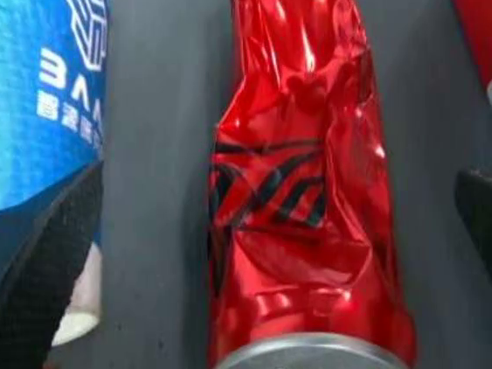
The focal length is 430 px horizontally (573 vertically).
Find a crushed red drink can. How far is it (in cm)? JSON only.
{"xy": [311, 351], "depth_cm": 9.3}
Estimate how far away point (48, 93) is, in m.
0.11
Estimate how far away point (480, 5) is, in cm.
19.0
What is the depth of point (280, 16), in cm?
14.1
